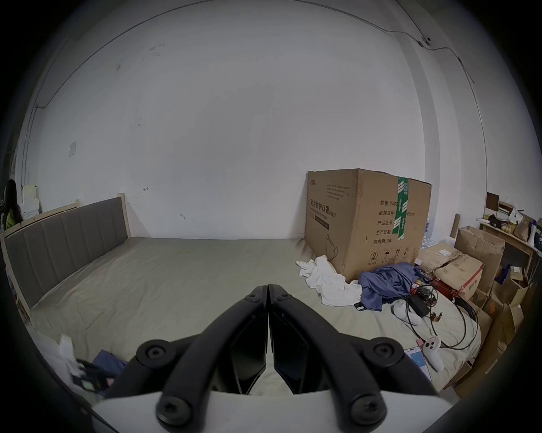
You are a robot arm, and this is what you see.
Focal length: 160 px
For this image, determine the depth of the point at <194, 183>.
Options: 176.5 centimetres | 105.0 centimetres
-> 105.0 centimetres
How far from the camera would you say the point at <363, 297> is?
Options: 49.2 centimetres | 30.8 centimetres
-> 49.2 centimetres
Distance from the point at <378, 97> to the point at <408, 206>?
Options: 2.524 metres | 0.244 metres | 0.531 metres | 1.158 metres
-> 1.158 metres
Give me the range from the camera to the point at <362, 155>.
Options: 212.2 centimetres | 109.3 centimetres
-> 109.3 centimetres
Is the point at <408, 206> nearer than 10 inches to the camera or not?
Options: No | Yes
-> No
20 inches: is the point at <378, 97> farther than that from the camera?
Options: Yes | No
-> Yes
